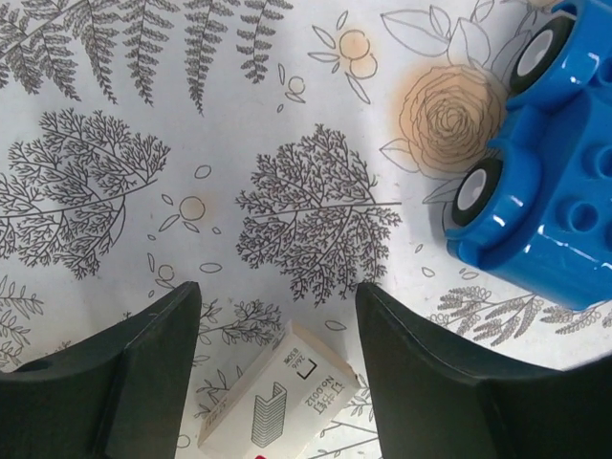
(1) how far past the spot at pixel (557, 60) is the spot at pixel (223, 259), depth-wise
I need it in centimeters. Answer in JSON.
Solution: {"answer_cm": 2.7}
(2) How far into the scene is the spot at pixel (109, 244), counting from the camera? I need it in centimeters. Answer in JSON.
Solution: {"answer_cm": 14.7}
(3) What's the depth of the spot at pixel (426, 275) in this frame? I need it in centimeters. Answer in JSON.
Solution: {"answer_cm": 15.6}
